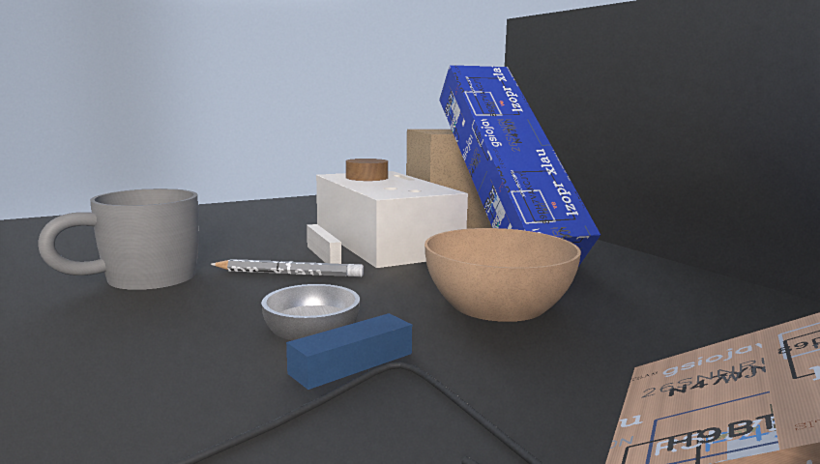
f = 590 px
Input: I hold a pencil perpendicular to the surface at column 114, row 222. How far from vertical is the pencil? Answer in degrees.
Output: 89 degrees
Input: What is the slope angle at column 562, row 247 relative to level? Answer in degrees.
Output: 84 degrees
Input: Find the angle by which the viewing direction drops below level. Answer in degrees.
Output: 14 degrees
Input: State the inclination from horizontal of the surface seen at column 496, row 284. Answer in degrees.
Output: 78 degrees
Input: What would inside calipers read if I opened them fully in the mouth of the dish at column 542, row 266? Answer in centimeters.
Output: 10.0 centimetres
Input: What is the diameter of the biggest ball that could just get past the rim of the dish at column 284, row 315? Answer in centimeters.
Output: 5.4 centimetres
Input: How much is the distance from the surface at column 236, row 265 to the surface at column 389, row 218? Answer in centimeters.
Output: 12.7 centimetres
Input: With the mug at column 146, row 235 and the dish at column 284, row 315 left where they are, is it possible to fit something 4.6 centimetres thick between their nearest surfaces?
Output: yep
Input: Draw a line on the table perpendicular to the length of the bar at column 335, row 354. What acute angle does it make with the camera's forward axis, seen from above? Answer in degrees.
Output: 40 degrees
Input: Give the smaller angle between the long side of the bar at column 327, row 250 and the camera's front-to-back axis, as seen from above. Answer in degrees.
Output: 25 degrees
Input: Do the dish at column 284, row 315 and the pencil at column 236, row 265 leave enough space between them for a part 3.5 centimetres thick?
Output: yep
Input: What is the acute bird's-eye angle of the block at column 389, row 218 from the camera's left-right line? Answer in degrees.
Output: 63 degrees
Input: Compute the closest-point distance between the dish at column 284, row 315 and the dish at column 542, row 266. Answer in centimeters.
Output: 5.1 centimetres
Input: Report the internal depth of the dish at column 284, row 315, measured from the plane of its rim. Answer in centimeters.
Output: 1.3 centimetres
